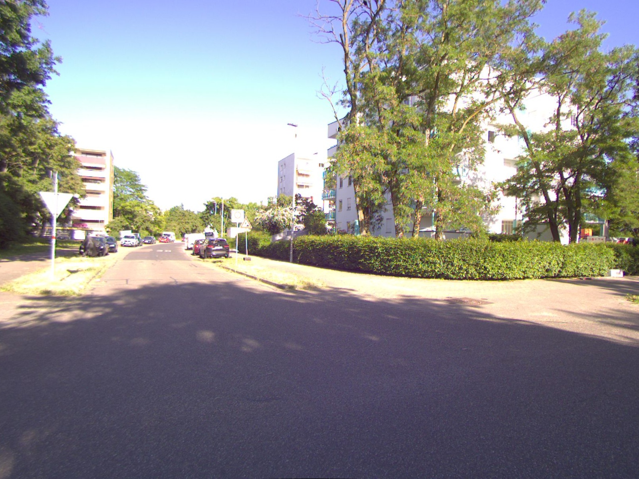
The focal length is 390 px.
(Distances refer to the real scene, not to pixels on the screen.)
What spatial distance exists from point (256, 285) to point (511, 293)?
8.06 meters

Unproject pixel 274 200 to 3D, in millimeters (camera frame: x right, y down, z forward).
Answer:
(-7195, -5944, 62627)

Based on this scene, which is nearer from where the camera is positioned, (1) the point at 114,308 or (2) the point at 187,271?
(1) the point at 114,308

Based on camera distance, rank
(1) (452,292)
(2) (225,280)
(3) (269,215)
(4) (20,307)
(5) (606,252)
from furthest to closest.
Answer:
(3) (269,215)
(5) (606,252)
(2) (225,280)
(1) (452,292)
(4) (20,307)

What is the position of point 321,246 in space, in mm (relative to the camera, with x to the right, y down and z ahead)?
(108, 387, 21427)

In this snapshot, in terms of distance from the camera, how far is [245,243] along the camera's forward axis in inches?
1448

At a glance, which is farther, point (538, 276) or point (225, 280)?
point (538, 276)

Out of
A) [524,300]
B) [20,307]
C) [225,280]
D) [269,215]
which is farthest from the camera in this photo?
[269,215]

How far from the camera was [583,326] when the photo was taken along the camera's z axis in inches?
311

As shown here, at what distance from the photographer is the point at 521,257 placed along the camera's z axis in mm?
15771

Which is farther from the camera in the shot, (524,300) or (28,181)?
(28,181)

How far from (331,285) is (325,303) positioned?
372cm

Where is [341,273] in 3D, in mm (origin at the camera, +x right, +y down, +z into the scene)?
(945, 1416, 16924)

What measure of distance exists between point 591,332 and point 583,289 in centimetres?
693

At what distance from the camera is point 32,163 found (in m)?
37.7

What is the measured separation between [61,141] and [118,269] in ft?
87.7

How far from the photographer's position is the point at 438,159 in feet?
63.8

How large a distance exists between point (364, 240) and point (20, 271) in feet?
43.7

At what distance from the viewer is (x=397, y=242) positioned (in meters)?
16.2

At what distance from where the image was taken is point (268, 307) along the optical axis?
8.81 m

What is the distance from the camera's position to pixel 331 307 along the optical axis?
9132 millimetres

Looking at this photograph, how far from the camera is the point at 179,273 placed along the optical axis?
15.8 meters

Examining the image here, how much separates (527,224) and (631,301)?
17382mm
